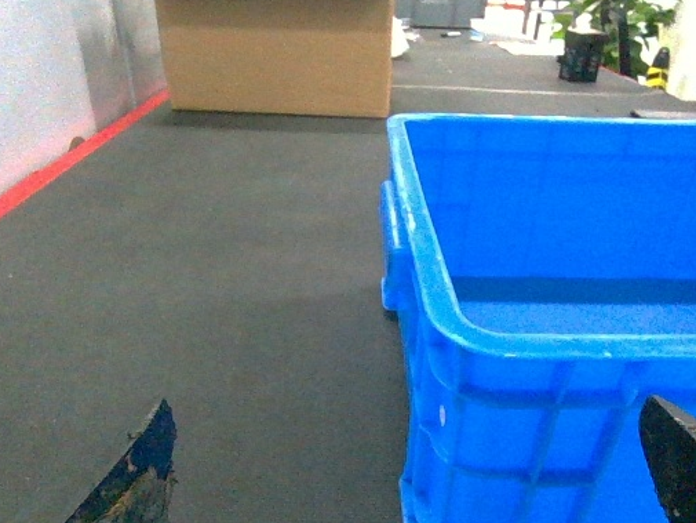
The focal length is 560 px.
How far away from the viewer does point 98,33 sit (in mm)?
1119

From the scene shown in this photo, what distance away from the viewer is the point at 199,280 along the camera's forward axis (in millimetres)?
584

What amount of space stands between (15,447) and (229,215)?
1.346 ft

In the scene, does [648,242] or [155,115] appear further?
[155,115]

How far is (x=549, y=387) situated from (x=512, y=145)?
323 mm

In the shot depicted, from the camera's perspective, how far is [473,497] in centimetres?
25.8

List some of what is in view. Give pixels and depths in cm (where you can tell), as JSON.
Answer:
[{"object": "dark grey matted floor", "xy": [212, 297], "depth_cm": 55.1}, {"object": "open cardboard carton", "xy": [273, 40]}]

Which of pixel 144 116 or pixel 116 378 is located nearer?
pixel 116 378

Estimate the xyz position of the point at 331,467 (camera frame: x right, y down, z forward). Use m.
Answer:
(-0.011, 0.136, 0.361)

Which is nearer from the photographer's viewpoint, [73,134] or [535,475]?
[535,475]

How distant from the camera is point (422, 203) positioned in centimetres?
32.1

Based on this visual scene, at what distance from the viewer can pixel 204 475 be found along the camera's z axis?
356mm

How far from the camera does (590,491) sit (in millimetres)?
246

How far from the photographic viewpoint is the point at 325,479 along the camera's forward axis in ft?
1.159

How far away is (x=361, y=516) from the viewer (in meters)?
0.330

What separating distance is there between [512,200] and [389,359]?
7.50 inches

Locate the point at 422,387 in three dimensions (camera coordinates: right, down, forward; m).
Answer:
(0.037, 0.063, 0.274)

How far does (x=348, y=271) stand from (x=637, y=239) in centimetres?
29.0
